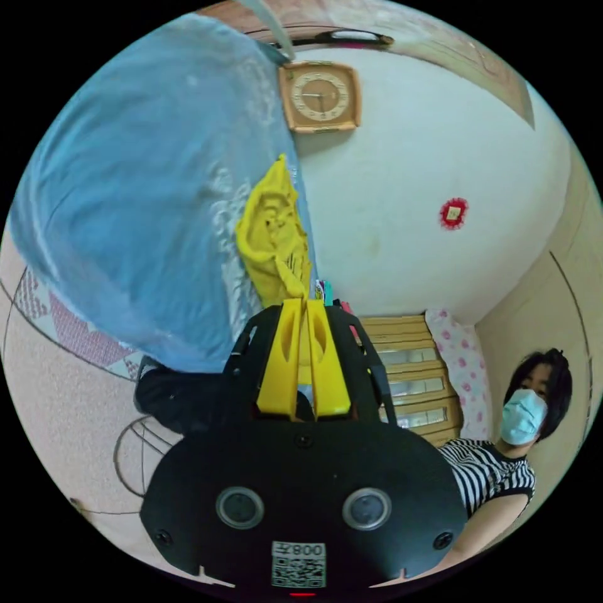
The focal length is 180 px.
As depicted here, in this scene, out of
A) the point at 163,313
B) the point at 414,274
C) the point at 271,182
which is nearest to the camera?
the point at 163,313

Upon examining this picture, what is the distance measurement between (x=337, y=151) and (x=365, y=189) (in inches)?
17.08

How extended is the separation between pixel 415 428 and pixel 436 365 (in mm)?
1167

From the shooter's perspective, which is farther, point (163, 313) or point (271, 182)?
point (271, 182)

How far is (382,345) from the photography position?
2.961 meters

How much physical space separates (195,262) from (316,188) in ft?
5.091

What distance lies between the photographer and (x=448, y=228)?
1.500 m

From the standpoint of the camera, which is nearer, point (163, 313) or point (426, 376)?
point (163, 313)

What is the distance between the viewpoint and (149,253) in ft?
0.553

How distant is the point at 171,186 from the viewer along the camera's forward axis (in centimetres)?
17.5

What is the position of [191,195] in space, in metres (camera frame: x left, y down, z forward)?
(0.186, -0.185, 0.222)

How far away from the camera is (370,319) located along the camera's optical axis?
3265 mm

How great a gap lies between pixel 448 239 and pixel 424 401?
2.539 metres

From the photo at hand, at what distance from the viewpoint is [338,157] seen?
3.704ft

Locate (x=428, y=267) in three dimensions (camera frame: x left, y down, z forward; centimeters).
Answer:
(-173.5, -55.0, 205.9)

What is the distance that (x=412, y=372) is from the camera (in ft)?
8.564

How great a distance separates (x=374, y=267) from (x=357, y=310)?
1.120m

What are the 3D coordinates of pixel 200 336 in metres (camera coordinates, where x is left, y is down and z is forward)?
(0.201, 0.057, 0.305)

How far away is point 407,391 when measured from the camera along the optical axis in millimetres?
2489

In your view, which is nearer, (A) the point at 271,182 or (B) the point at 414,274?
(A) the point at 271,182

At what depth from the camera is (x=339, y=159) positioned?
1.148 metres

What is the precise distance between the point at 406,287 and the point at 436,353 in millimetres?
1435

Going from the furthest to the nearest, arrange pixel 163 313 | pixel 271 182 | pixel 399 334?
pixel 399 334 > pixel 271 182 > pixel 163 313
